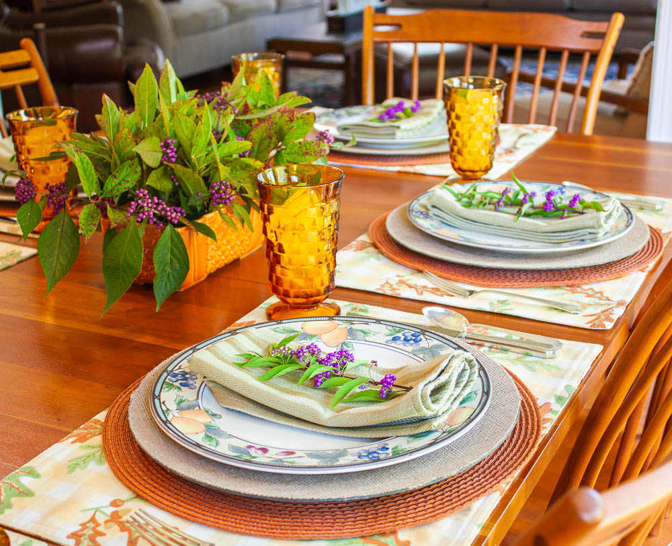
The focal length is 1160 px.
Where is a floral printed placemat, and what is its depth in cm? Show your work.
Position in the image: (502, 153)
Edge pixels: (331, 163), (557, 129)
Apparent span = sqrt((557 - 331)**2 + (163 - 129)**2) = 229 px
Physical span ~ 39.1 cm
Depth = focal length * physical span / apparent span = 1160 * 39.1 / 229 = 198.1 cm
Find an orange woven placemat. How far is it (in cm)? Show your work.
Position in the image: (314, 512)
Edge pixels: (130, 488), (529, 454)
Apparent span = sqrt((529 - 130)**2 + (488 - 454)**2) = 400 px
Physical span ~ 31.7 cm
Depth = focal length * physical span / apparent span = 1160 * 31.7 / 400 = 91.9 cm
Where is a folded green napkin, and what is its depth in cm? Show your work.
Position in the image: (316, 403)
Edge pixels: (191, 369), (459, 401)
Apparent span = sqrt((459 - 191)**2 + (401 - 369)**2) = 270 px
Physical span ~ 23.0 cm
Depth = focal length * physical span / apparent span = 1160 * 23.0 / 270 = 98.8 cm
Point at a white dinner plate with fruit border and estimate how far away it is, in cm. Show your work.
Position in the image: (293, 443)
Edge pixels: (158, 421), (489, 381)
Apparent span = sqrt((489 - 158)**2 + (421 - 381)**2) = 333 px
Physical span ~ 28.0 cm
Depth = focal length * physical span / apparent span = 1160 * 28.0 / 333 = 97.5 cm
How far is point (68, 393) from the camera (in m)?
1.100
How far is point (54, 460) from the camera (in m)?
0.986
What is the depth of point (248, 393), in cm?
99.9
